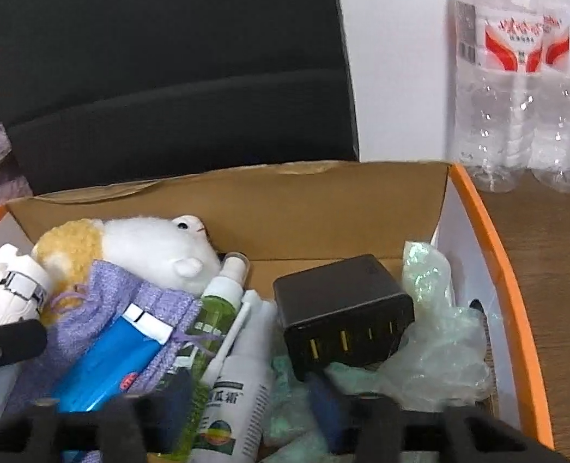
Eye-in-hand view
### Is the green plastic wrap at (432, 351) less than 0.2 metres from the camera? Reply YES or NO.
YES.

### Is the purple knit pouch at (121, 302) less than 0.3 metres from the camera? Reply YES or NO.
YES.

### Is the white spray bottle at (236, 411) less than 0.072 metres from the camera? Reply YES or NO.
NO.

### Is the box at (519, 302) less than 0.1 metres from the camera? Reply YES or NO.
NO.

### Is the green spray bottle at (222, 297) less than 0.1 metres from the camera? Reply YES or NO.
NO.

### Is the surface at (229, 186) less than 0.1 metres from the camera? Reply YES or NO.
NO.

